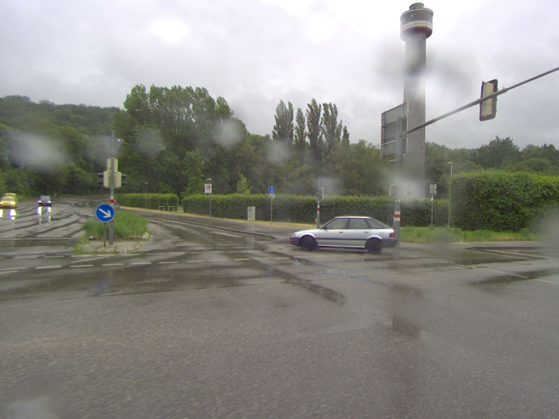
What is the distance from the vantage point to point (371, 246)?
1354 cm

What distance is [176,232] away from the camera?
43.3 ft

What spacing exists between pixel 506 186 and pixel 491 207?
163 centimetres

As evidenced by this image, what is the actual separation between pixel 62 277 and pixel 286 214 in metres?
25.8

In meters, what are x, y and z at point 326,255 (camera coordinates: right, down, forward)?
(1.78, 1.70, 13.74)

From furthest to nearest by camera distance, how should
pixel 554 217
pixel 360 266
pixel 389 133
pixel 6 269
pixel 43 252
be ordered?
pixel 554 217, pixel 389 133, pixel 360 266, pixel 43 252, pixel 6 269

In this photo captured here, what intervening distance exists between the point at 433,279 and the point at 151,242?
954 cm

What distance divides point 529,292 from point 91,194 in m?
12.5

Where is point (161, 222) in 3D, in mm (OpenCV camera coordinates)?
(-4230, 461, 13155)

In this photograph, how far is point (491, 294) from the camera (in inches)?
941

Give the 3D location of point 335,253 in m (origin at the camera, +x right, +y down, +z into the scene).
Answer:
(2.03, 1.53, 13.01)

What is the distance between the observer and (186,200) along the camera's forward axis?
52.3 meters

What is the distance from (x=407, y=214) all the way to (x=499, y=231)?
12629 mm

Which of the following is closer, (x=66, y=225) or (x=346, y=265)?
(x=66, y=225)

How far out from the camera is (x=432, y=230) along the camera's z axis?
21.0 metres

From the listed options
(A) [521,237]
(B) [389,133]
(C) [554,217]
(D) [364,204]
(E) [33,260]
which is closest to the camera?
(E) [33,260]

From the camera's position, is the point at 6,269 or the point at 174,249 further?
the point at 174,249

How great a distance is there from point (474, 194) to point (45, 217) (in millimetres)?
24327

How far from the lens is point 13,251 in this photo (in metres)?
11.1

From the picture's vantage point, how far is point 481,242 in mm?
16467

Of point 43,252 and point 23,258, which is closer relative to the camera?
point 23,258

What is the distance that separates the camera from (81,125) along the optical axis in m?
12.1

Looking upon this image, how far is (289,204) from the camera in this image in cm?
3628
